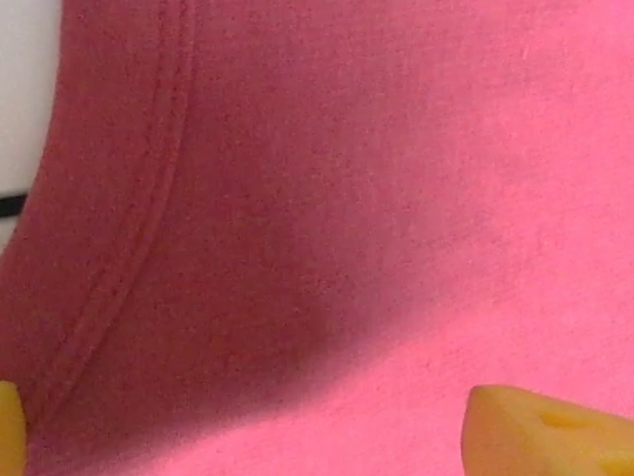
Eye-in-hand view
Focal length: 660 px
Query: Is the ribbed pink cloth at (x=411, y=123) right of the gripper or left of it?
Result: Right
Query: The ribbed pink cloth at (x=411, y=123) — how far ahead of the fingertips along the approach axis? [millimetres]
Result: 40 mm
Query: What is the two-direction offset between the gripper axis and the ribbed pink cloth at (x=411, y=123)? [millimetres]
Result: 30 mm to the right; 29 mm up
